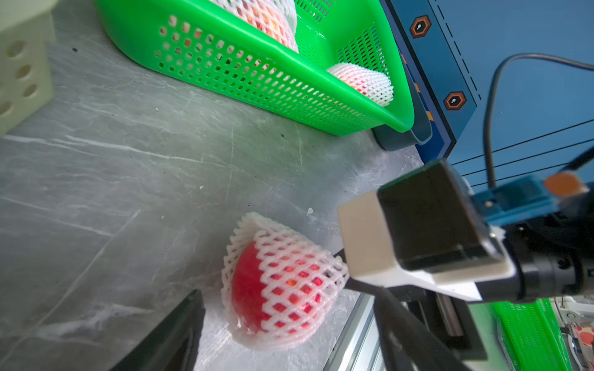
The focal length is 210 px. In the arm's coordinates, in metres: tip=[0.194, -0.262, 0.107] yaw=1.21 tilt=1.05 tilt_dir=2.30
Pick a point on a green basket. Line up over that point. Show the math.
Green basket: pixel (186, 39)
Spot straight below the gripper: (260, 296)
Gap right in the image ≈ -0.064 m
Gap up in the image ≈ 0.149 m
Image right, in the arm's axes = (cos(yaw), sin(yaw)) = (cos(1.21), sin(1.21)) = (0.353, 0.936)
Image up, in the arm's axes = (-sin(yaw), cos(yaw)) = (-0.936, 0.353)
Move = gap right × image right + gap up × image up = -0.064 × (0.353, 0.936) + 0.149 × (-0.936, 0.353) = (-0.162, -0.007) m
New position = tip + move = (0.194, -0.262) + (-0.162, -0.007) = (0.032, -0.269) m
Distance to move = √((-0.162)² + (-0.007)²) = 0.162 m
Lined up already (within 0.02 m)? 0.162 ≥ 0.02, so no
